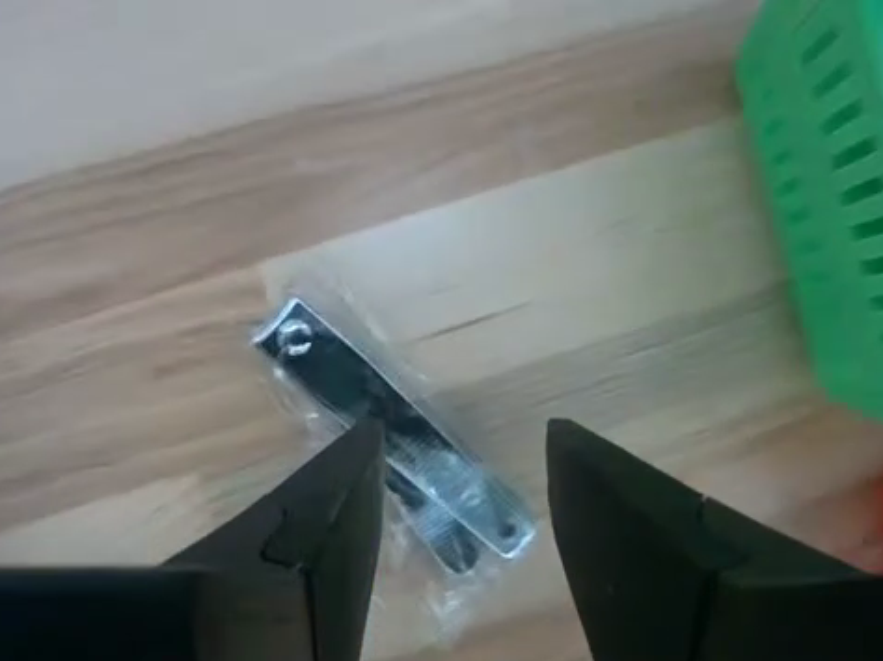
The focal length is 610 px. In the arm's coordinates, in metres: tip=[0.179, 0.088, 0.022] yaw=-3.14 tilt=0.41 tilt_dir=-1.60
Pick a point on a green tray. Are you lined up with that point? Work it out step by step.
Green tray: at (855, 66)
Where the gripper would land: (458, 426)
Offset right in the image: about 0.067 m
Offset up in the image: about 0.067 m
Image right, in the arm's axes = (cos(yaw), sin(yaw)) = (cos(-3.14), sin(-3.14)) = (-1.000, -0.002)
Image up, in the arm's axes = (-sin(yaw), cos(yaw)) = (0.002, -1.000)
Move = offset right * image right + offset up * image up = 0.067 * (-1.000, -0.002) + 0.067 * (0.002, -1.000) = (-0.067, -0.067) m
New position = tip + move = (0.179, 0.088) + (-0.067, -0.067) = (0.112, 0.021) m
Distance to move = sqrt((-0.067)^2 + (-0.067)^2) = 0.095 m
Lined up (within 0.02 m)? 0.095 >= 0.02, so no
